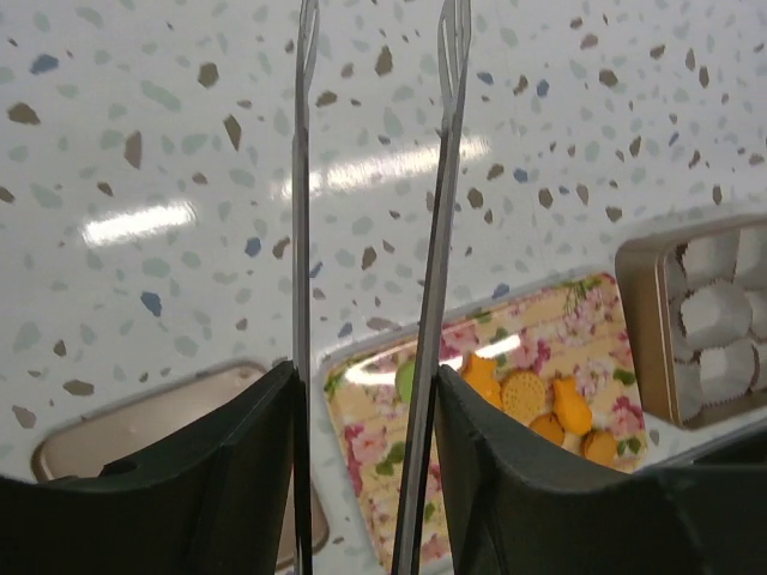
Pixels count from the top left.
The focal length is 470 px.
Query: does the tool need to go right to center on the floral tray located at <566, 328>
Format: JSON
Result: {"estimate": true}
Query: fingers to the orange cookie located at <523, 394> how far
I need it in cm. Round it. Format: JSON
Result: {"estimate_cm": 32}
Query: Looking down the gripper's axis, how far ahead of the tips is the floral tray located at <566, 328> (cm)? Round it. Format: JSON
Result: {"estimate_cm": 19}
